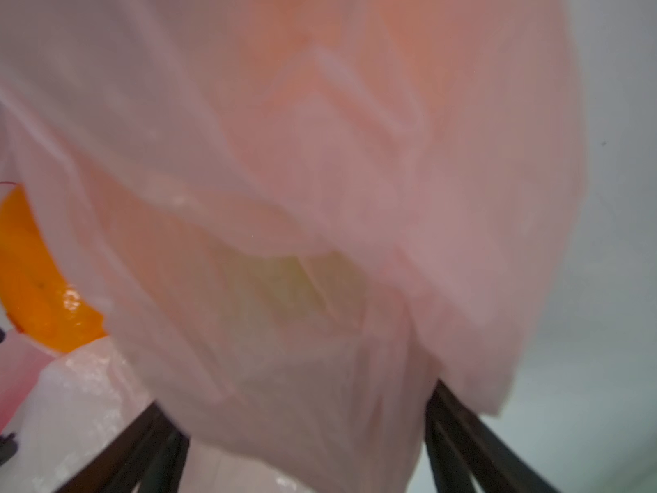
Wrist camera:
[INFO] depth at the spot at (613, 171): 109 millimetres
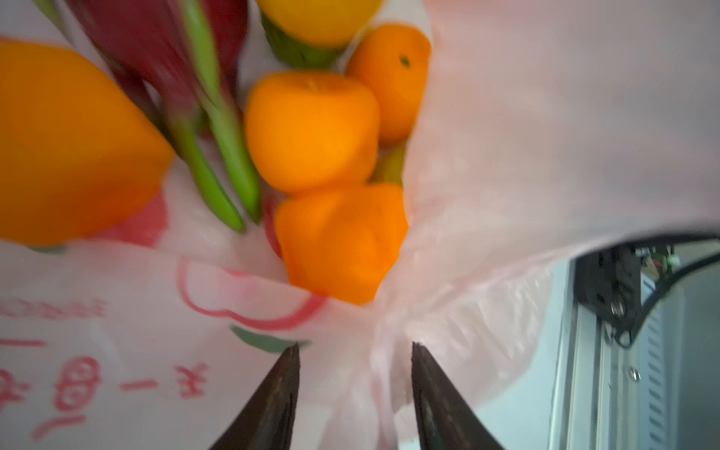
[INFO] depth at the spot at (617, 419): 209 millimetres
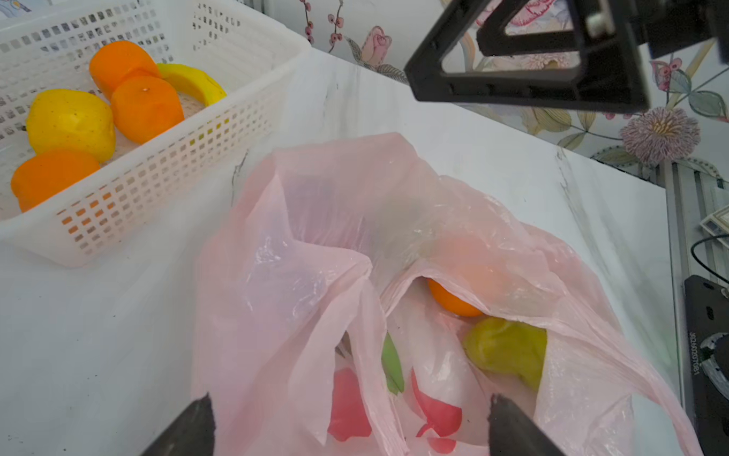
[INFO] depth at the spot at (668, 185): 511 millimetres
